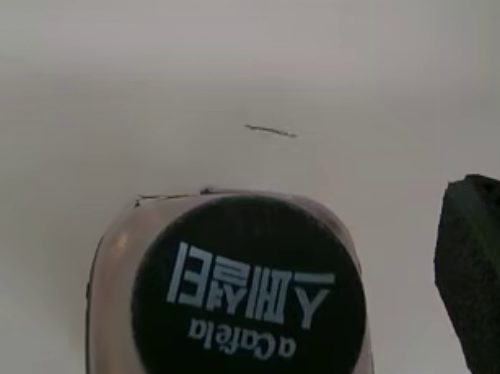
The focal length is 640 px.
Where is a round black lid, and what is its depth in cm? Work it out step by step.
Location: (248, 308)
Endpoints: (132, 313), (365, 313)
Size in the image = 365 - 132 = 233 px
Physical size ≈ 3.7 cm
Depth = focal length × physical size / size in the image = 640 × 3.7 / 233 = 10.2 cm
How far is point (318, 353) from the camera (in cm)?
9.8
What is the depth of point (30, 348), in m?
0.251
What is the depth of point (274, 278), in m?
0.102
